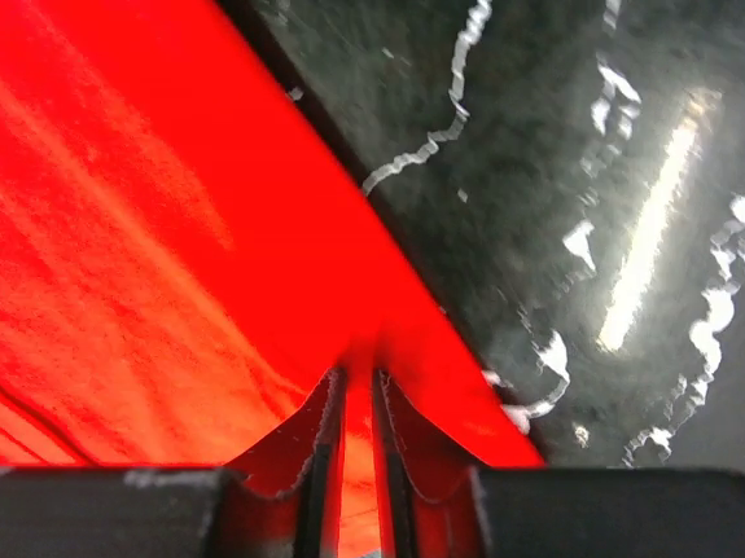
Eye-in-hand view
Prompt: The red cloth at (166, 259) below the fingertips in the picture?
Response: no

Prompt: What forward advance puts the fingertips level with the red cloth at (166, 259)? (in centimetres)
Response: 2 cm

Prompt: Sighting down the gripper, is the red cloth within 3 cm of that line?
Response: no

